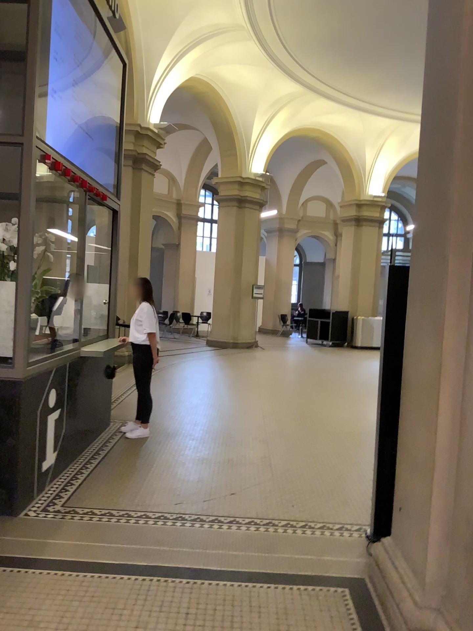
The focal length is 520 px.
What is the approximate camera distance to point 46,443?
3.96 metres

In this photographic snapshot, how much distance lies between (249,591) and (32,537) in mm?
1388

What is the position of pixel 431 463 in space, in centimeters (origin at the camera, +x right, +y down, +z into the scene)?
(88, 68, 237)

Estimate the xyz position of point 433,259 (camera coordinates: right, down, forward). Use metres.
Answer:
(0.88, -0.25, 2.37)

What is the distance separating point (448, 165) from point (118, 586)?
2.63 meters

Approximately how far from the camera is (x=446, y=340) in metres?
2.31

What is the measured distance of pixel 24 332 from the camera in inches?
138

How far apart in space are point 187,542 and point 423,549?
1459 millimetres

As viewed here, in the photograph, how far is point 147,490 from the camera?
4.03m

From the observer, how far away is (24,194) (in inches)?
135

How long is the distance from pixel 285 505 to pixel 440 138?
9.04 ft

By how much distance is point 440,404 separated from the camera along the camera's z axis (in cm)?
231

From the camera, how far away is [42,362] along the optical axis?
3789 millimetres

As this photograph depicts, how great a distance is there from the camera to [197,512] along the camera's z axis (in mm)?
3682

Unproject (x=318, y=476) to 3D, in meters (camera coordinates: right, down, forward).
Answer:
(0.69, 1.40, 4.52)

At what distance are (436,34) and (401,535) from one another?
253 cm

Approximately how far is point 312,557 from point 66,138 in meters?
3.46

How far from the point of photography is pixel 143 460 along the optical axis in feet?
15.2
